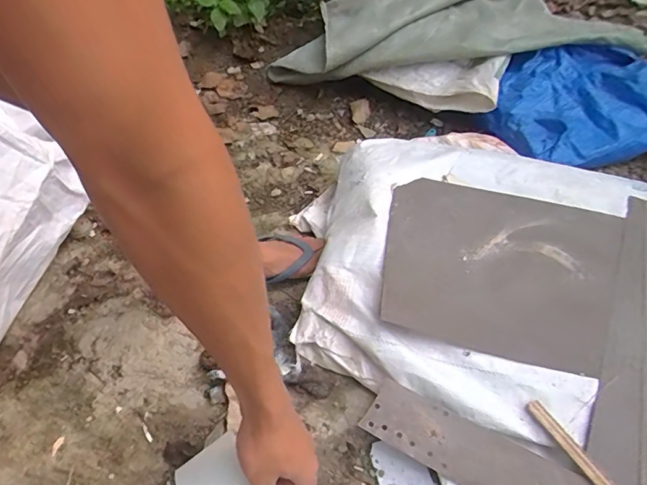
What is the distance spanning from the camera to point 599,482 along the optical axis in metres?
0.656

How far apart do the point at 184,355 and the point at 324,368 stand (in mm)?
245

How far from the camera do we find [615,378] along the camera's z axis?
0.737m

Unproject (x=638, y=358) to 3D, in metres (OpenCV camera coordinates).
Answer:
(0.470, 0.174, 0.754)

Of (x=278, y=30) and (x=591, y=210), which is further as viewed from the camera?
(x=278, y=30)

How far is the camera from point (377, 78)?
1.242 metres

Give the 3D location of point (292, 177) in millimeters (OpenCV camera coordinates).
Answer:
(-73, -152, 1128)

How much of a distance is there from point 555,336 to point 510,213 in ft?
0.769

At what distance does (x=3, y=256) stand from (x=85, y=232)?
0.850 feet

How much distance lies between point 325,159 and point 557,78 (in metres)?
0.547

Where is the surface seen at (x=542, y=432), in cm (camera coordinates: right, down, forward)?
(30.7, 26.8, 70.0)

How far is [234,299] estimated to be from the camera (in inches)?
12.01

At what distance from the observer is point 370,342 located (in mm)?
731

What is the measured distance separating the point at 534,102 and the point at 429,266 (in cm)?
58.0

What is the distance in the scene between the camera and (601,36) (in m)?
1.156

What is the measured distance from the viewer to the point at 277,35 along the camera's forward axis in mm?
1614

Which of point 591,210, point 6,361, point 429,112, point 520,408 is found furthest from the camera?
point 429,112

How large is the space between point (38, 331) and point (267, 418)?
664 mm

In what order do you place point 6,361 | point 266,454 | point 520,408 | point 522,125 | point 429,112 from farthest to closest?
point 429,112
point 522,125
point 6,361
point 520,408
point 266,454

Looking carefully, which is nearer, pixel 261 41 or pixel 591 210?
pixel 591 210

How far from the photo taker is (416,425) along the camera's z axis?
68.8 cm

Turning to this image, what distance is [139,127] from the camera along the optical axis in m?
0.218

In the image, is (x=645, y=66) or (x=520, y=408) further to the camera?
(x=645, y=66)
